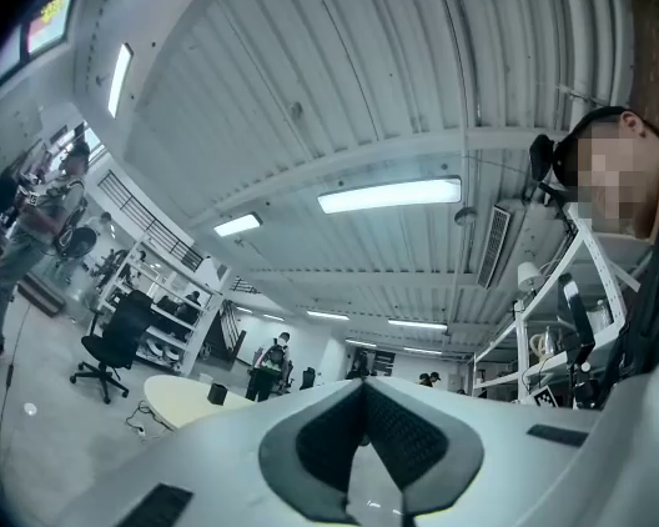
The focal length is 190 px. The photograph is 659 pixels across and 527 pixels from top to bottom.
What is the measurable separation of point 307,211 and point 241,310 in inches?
230.74

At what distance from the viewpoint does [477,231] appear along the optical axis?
1.70m

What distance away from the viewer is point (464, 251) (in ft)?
6.57

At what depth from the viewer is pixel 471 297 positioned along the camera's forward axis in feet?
8.84

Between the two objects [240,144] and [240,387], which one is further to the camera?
[240,387]

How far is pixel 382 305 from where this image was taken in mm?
4028

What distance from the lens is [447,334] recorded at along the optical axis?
3326 millimetres

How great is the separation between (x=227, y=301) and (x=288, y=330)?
310.4 centimetres

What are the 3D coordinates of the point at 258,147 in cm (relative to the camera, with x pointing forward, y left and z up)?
(184.8, 76.9, 122.4)

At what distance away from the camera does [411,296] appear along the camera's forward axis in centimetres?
329.2

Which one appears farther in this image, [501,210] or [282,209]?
[282,209]

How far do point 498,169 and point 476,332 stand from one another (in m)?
4.18

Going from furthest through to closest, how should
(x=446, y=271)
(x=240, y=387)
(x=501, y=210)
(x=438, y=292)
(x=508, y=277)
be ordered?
1. (x=240, y=387)
2. (x=438, y=292)
3. (x=446, y=271)
4. (x=508, y=277)
5. (x=501, y=210)

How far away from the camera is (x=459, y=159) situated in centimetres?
124.0

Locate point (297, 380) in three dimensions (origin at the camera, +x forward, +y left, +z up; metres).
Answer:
(4.683, 0.967, -3.202)

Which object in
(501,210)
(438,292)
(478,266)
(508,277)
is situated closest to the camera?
(501,210)

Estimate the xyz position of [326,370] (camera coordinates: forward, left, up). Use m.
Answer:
(4.830, 0.155, -2.988)

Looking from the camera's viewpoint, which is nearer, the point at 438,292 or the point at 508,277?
the point at 508,277

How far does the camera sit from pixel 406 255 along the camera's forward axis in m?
2.46

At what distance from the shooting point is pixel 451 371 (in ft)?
13.64

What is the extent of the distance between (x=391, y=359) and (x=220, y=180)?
19.032 feet

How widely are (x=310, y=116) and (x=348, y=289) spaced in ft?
10.12

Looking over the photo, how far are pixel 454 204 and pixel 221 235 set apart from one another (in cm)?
327.4
